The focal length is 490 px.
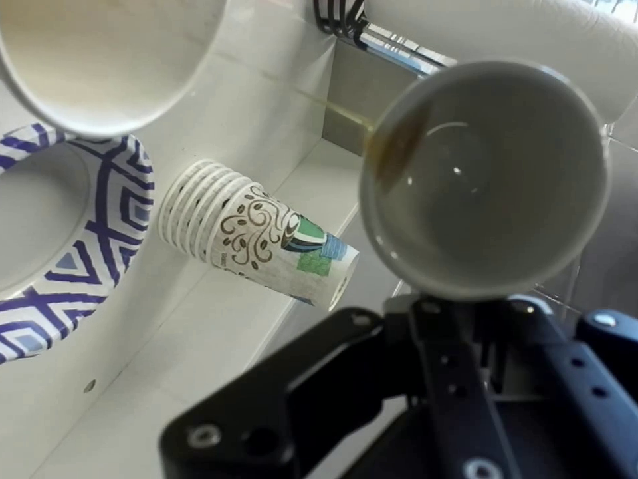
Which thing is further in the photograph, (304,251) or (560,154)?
(304,251)

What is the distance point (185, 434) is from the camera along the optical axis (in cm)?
8.7

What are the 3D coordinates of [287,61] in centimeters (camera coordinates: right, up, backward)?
(-3.2, 18.2, -50.4)

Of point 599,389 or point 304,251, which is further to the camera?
point 304,251

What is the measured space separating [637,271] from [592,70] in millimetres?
402

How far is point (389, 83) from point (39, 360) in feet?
1.540

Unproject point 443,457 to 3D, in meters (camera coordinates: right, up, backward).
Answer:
(0.019, -0.033, -0.072)

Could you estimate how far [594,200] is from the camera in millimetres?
123

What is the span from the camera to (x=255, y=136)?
0.519 meters

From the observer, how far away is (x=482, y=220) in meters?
0.152

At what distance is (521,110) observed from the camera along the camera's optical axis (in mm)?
132

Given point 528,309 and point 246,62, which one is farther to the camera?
point 246,62

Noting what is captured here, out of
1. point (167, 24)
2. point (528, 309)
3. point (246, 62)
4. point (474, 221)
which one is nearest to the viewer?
point (528, 309)

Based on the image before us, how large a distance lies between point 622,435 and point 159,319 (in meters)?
0.502

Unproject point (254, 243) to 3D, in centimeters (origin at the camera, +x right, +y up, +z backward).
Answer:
(-5.3, -0.3, -41.0)

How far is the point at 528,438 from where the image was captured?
8.5cm

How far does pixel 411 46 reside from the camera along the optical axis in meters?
0.548

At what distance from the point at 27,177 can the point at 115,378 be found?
28.2 centimetres

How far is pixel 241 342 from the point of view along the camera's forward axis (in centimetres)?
53.2

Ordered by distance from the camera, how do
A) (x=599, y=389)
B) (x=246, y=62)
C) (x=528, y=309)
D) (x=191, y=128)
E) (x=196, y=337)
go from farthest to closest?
(x=196, y=337) > (x=246, y=62) > (x=191, y=128) > (x=528, y=309) > (x=599, y=389)

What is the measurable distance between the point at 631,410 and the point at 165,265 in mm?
444

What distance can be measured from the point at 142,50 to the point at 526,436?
0.169m

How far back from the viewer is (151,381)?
19.74 inches
